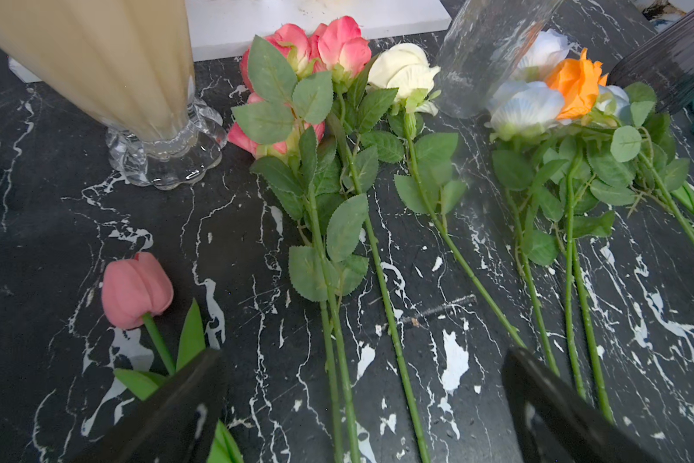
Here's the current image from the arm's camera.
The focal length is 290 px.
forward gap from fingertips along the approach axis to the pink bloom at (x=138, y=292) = 3 in.
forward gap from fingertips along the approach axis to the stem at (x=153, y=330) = 3 in.
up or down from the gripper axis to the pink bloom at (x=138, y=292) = Down.
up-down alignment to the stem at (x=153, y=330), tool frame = Down: 3 in.
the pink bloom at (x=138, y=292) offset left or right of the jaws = Left: 6 in.
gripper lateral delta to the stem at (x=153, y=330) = Left: 5 in.
